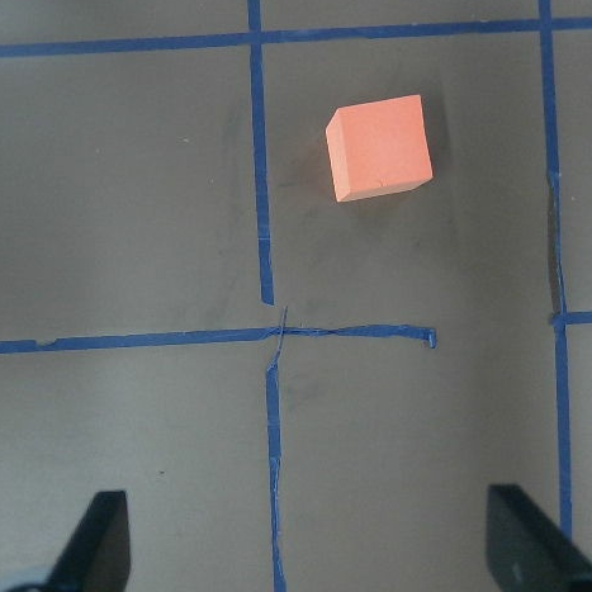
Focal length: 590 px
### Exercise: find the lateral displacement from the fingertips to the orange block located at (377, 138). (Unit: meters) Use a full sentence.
Relative to the jaws, the side-to-side position of the orange block located at (377, 138) is 0.068 m to the right.

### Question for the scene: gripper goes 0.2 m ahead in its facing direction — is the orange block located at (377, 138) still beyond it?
Yes.

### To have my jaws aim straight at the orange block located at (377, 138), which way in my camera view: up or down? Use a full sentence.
To be aimed dead at the orange block located at (377, 138), I should move in my camera view up.

